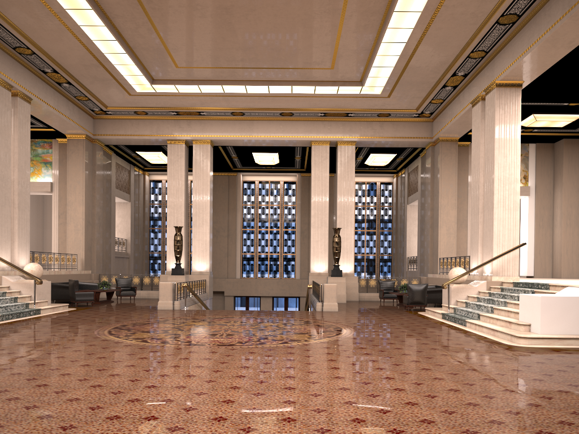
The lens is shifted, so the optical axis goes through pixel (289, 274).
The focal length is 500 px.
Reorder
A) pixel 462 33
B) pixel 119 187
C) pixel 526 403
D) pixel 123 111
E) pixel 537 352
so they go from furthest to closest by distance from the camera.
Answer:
pixel 119 187, pixel 123 111, pixel 462 33, pixel 537 352, pixel 526 403

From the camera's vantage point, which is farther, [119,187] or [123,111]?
[119,187]

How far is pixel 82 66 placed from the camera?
15091mm

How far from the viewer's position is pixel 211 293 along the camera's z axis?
20.4 metres

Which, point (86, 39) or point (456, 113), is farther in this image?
point (456, 113)

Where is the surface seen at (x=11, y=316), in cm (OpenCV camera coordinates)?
(-644, 99, 1154)

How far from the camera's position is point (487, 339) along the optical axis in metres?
9.03

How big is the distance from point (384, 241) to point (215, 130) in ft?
38.5

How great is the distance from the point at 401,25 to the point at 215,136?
9.37 meters

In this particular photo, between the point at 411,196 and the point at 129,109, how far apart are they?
1322 centimetres

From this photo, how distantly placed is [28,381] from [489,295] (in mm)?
10841

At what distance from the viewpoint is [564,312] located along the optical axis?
863 centimetres

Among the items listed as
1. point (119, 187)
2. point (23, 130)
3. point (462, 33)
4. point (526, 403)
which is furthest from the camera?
point (119, 187)

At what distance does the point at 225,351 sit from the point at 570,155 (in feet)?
57.7

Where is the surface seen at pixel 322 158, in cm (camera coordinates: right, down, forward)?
(132, -462, 1990)

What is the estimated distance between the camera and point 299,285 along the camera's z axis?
86.4 ft

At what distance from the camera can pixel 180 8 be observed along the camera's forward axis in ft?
39.1

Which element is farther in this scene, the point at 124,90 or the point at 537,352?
the point at 124,90

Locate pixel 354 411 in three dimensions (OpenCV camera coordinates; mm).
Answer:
(571, 1202, 4352)

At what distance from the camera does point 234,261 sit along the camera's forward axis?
87.6ft

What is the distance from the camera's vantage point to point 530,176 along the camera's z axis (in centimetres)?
1991

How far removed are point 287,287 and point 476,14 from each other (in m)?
16.7

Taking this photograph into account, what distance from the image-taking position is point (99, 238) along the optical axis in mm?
20383
